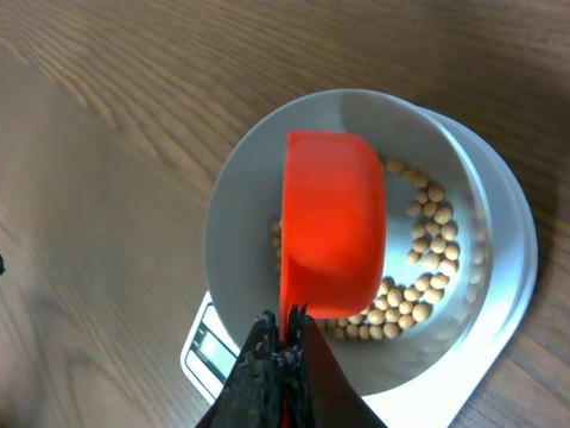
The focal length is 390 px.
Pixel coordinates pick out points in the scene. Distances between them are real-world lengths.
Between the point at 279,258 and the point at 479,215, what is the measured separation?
101 millimetres

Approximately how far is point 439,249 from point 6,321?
479mm

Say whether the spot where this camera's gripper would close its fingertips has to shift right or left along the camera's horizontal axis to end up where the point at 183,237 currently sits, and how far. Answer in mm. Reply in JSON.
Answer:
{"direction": "left", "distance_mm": 77}

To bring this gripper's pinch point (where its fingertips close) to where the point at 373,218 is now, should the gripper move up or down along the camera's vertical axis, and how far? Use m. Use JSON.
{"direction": "up", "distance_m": 0.033}

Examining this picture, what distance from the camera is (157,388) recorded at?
0.982 ft

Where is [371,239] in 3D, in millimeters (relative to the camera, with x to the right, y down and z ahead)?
(24, 7, 110)

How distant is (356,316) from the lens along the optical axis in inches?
7.02

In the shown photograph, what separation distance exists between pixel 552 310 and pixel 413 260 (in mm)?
73

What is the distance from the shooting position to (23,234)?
1.410ft

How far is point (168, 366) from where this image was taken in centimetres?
29.6

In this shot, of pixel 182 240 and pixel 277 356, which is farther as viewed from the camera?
pixel 182 240

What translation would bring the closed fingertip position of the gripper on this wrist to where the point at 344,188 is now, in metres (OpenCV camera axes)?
(0.020, -0.042, 0.016)

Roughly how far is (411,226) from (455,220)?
0.018 m

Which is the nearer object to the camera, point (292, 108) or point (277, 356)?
point (277, 356)

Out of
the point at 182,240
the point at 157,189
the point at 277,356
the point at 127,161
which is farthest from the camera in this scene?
the point at 127,161

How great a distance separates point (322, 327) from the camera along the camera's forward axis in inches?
7.31

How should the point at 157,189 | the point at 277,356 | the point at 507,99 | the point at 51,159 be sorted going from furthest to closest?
the point at 51,159 > the point at 157,189 > the point at 507,99 > the point at 277,356

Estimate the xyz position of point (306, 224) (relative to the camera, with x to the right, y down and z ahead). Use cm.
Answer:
(0.6, 0.3, 10.8)

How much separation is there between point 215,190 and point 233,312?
5.7cm

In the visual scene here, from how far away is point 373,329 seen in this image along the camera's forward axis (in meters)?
0.175

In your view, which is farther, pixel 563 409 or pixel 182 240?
pixel 182 240

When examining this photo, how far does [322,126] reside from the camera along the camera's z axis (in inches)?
6.68

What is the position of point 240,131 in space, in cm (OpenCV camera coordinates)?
(-3.3, -6.1, 28.5)

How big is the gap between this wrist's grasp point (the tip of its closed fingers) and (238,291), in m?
0.092

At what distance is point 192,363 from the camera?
0.263 meters

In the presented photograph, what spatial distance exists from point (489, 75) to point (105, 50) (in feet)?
1.176

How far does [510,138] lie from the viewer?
0.197 metres
